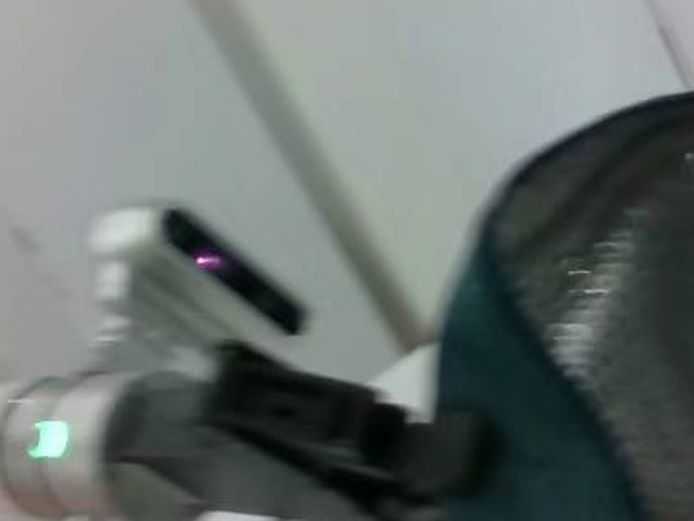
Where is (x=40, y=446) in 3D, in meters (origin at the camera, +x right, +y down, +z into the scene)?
(-0.092, 0.056, 0.303)

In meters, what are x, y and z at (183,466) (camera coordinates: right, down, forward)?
(-0.044, 0.055, 0.268)

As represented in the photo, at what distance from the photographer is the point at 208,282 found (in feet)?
1.11

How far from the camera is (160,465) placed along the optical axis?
274 millimetres

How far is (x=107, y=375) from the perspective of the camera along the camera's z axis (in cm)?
30.7

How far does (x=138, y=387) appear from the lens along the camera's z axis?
0.937 feet

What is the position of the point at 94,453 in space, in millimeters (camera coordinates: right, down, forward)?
(-71, 54, 281)

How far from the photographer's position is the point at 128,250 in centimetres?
32.8

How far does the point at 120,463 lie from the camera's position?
279 mm

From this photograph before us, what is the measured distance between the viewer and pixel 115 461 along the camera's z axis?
279mm

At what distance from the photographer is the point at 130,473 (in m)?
0.28

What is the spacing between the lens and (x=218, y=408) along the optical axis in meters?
0.23
